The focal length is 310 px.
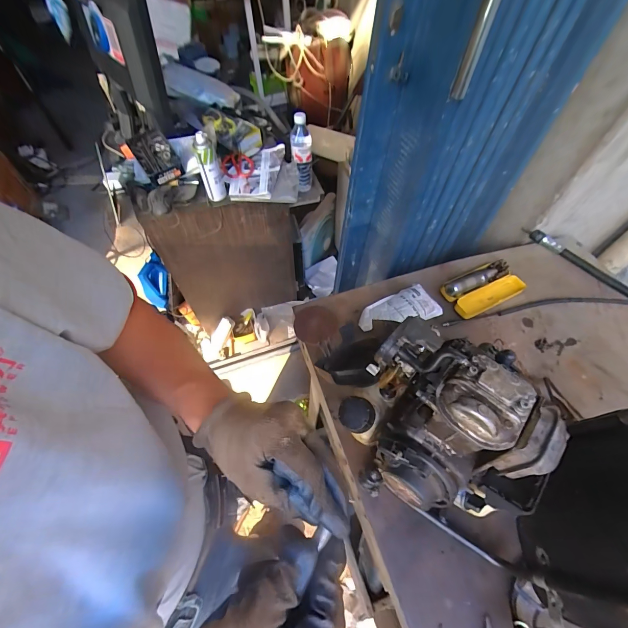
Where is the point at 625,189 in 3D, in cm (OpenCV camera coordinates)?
(81.1, -32.5, 81.0)

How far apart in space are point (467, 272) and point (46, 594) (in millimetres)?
806

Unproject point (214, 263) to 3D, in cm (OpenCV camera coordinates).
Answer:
(-37.7, -19.2, 117.6)

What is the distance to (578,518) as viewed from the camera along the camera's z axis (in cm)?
38.8

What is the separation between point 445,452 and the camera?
0.358m

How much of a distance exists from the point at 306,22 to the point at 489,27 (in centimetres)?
168.3

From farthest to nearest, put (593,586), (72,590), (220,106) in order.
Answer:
(220,106), (593,586), (72,590)

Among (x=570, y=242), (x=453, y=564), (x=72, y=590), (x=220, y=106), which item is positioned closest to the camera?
(x=72, y=590)

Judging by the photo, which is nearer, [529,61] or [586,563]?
[586,563]

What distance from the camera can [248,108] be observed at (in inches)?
45.03

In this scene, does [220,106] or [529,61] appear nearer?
[529,61]

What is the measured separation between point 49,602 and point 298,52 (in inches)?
76.00

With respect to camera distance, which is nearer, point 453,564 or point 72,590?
point 72,590

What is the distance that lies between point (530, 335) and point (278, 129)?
1.092 metres

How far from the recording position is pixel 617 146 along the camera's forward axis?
2.190 ft

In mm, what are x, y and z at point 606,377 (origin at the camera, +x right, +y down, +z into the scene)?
(607, 132, 646)

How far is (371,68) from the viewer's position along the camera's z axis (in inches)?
22.53

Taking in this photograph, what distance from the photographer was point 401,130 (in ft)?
2.151

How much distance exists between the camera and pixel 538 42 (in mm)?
485

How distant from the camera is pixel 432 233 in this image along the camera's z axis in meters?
0.807

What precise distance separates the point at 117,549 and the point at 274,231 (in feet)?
3.172

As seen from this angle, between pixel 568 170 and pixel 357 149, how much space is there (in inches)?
19.68

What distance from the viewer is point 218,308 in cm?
134.9
